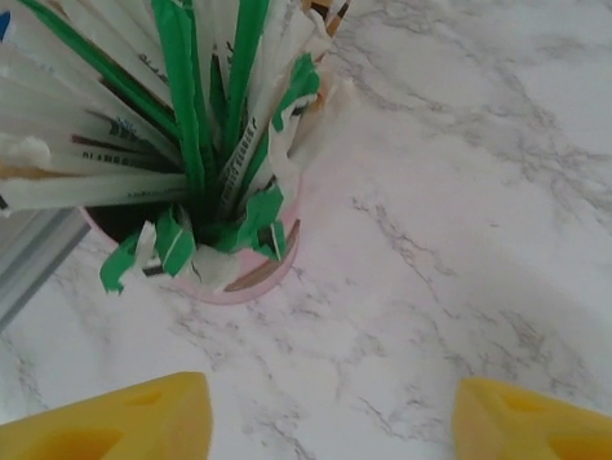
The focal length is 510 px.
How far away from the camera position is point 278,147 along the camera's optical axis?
170 millimetres

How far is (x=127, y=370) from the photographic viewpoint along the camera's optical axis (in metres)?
0.35

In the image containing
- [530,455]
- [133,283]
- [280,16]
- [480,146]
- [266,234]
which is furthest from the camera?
[480,146]

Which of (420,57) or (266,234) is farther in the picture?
(420,57)

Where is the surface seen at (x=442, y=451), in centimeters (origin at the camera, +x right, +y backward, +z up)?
(9.5, -34.5, -15.5)

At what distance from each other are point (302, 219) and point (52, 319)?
7.56 inches

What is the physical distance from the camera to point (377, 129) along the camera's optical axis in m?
0.40

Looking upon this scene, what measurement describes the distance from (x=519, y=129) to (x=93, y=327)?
361 mm

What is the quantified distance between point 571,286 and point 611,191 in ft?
0.29

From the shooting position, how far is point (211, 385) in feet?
1.16

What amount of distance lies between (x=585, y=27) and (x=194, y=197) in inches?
14.87

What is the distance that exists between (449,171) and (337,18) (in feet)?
0.76

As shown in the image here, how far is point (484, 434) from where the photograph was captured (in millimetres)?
75

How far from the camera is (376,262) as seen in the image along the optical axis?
14.83 inches

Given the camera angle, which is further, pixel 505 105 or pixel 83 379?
pixel 505 105

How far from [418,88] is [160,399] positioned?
381 mm

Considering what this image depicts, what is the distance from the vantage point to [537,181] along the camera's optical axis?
39.6 cm

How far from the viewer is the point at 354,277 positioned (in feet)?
1.23

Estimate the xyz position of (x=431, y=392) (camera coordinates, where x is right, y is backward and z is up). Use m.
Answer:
(0.090, -0.354, -0.116)

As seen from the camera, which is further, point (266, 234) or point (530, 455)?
point (266, 234)

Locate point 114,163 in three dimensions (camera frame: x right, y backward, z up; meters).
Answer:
(-0.092, -0.247, 0.032)

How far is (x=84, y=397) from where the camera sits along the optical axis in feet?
1.15

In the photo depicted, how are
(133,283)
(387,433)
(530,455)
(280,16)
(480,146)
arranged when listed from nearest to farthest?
(530,455) → (280,16) → (387,433) → (133,283) → (480,146)
